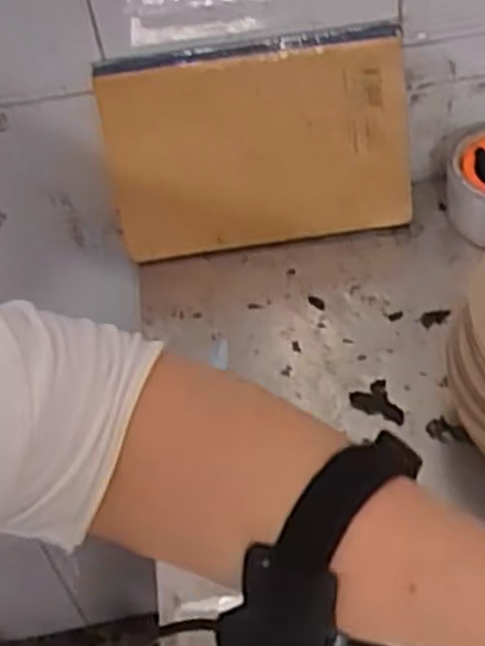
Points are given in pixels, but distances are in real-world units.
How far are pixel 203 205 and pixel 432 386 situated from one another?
8.20 inches

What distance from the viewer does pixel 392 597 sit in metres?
0.311

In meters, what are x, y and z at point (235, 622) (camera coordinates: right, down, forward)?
(-0.002, 0.123, 0.384)

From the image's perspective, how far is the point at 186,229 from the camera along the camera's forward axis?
25.29 inches

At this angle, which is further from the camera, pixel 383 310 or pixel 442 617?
pixel 383 310

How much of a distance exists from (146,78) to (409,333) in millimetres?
246

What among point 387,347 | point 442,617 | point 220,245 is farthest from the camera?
point 220,245

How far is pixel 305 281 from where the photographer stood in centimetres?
62.9

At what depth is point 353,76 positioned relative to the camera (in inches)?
23.16

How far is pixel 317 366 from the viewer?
582mm

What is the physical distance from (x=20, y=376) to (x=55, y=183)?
36.7 cm

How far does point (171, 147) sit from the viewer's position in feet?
2.018

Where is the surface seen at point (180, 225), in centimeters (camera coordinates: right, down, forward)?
(-4.4, -7.1, 64.1)

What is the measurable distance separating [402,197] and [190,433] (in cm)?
34.7

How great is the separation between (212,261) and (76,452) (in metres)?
0.326

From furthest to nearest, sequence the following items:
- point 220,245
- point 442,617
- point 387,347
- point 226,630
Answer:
point 220,245 > point 387,347 > point 226,630 > point 442,617

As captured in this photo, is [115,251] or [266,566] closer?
[266,566]

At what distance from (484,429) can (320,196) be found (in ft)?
0.759

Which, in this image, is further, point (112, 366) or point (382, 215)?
point (382, 215)

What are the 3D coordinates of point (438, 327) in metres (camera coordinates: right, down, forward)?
(0.131, 0.003, 0.591)

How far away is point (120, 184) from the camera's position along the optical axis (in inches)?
24.75

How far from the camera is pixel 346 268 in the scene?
63.3 centimetres

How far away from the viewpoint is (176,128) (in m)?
0.609
